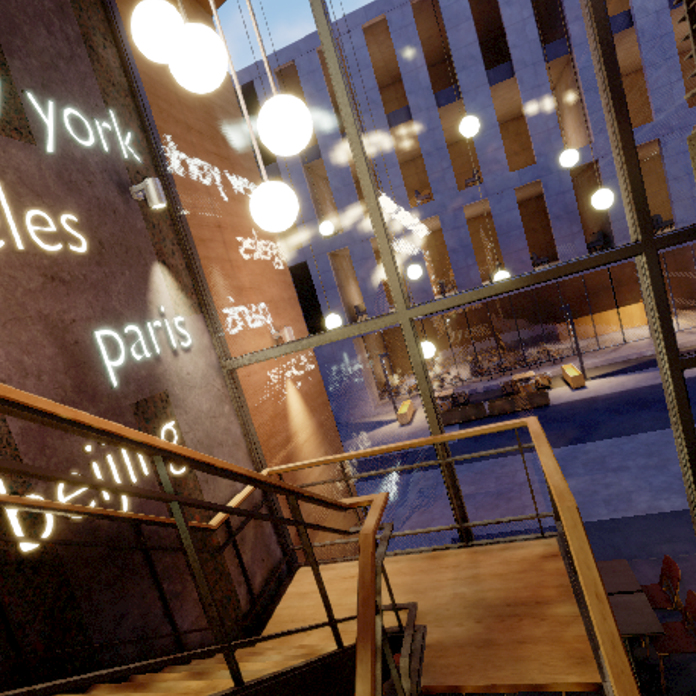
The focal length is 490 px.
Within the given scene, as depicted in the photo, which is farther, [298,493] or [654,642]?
[654,642]

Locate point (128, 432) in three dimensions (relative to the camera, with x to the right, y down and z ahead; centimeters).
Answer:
(-79, 31, 169)

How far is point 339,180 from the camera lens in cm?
2146

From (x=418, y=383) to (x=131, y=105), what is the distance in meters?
3.92

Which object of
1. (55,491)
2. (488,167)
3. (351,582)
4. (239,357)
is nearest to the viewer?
(55,491)

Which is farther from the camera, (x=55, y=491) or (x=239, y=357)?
(x=239, y=357)

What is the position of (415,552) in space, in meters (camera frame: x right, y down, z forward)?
(0.67, 2.07, 4.83)

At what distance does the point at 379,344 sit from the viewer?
27713mm

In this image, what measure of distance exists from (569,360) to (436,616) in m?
19.8

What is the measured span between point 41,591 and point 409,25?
74.2 feet

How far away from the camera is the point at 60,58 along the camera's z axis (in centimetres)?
401

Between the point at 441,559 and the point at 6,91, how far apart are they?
5.18 metres

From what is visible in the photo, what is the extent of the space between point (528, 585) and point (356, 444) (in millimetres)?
15003

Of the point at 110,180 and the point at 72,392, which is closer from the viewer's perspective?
the point at 72,392

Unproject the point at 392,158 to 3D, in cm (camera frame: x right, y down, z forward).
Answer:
(179, -779, 2083)

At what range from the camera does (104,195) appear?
4.06m

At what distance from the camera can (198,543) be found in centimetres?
399

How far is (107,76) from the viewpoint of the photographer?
180 inches

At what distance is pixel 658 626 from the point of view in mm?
5058

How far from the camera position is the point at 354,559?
500 centimetres

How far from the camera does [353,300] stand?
24.5 m

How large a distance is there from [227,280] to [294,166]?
17.6 m

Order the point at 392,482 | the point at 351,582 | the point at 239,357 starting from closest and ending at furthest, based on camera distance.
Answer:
the point at 351,582, the point at 239,357, the point at 392,482
